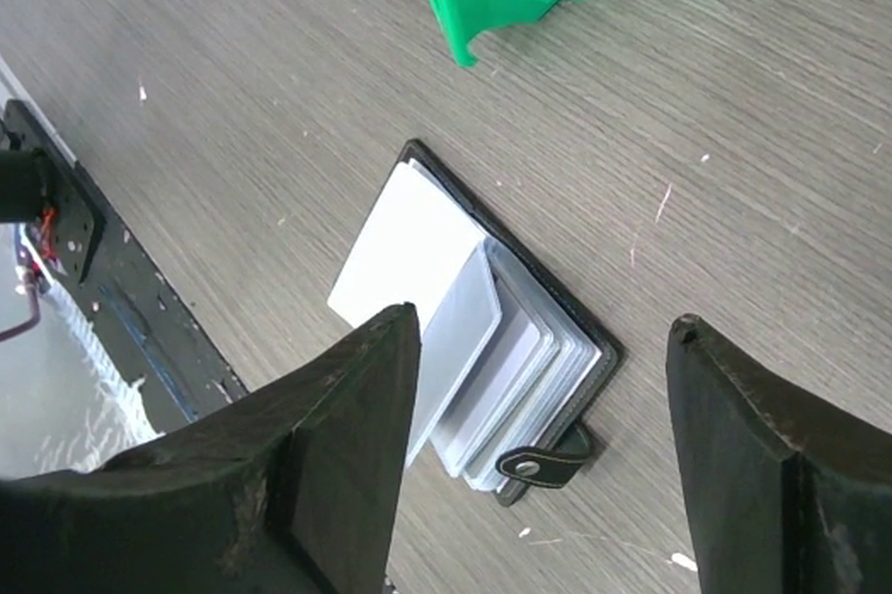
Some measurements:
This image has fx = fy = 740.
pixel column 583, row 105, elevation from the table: 0.0 cm
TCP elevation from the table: 14.7 cm
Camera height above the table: 26.6 cm
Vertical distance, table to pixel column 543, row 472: 2.7 cm
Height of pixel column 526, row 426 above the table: 1.6 cm
